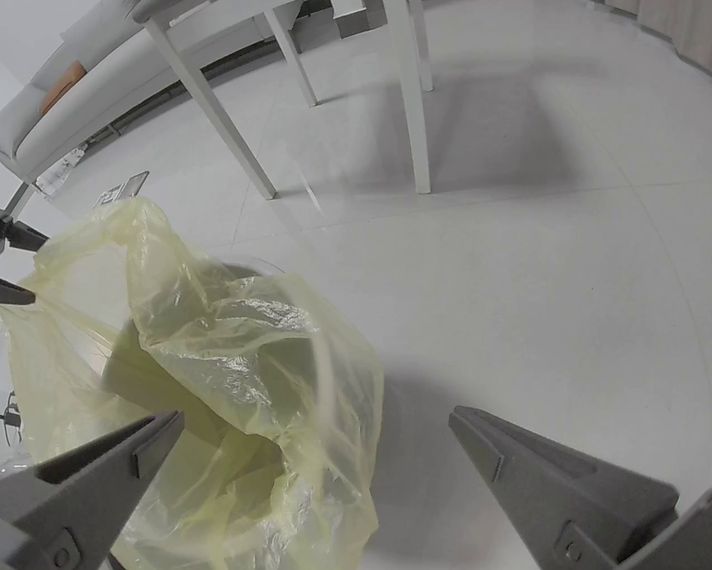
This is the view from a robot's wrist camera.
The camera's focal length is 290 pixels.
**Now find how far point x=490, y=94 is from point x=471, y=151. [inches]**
9.1 in

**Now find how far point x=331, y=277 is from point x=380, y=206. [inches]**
6.4 in

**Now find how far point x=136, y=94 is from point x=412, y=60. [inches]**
60.6 in

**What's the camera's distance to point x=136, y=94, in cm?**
103.7 cm

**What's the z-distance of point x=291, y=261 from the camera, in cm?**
51.7 cm

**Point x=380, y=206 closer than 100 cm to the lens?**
Yep

